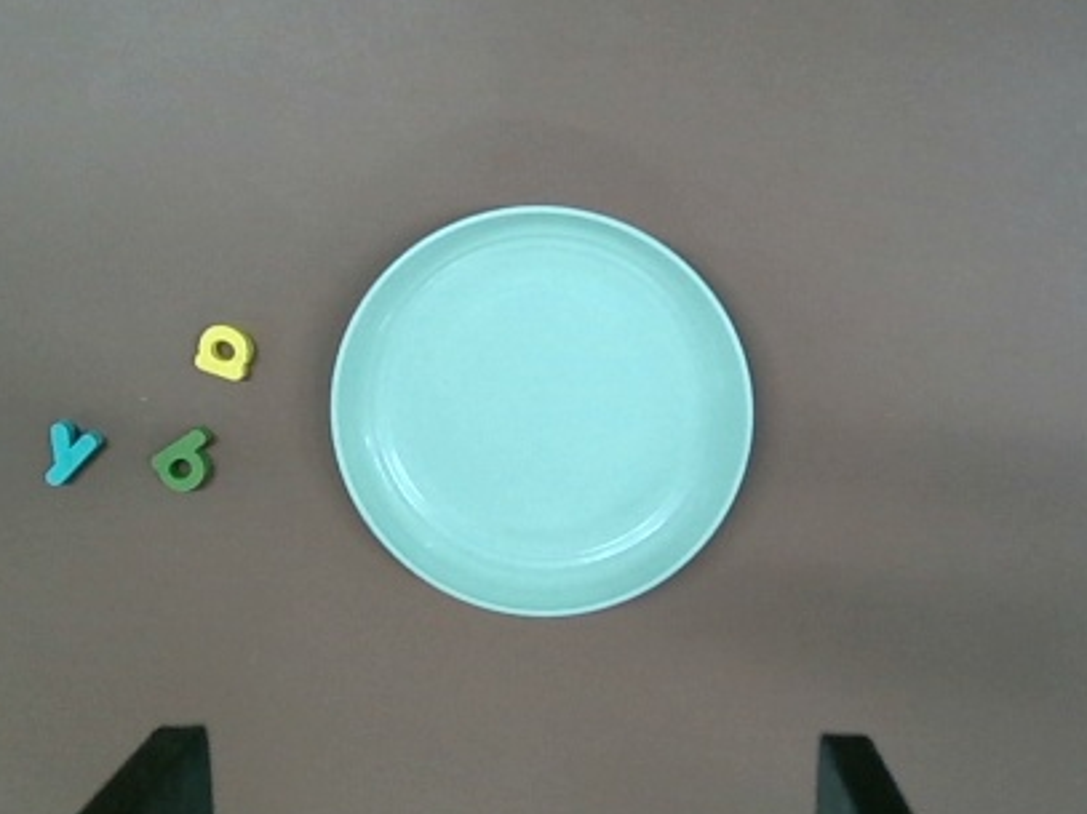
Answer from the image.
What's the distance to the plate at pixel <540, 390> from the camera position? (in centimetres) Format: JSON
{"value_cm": 50.3}
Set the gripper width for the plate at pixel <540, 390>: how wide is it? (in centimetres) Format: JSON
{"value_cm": 19.7}
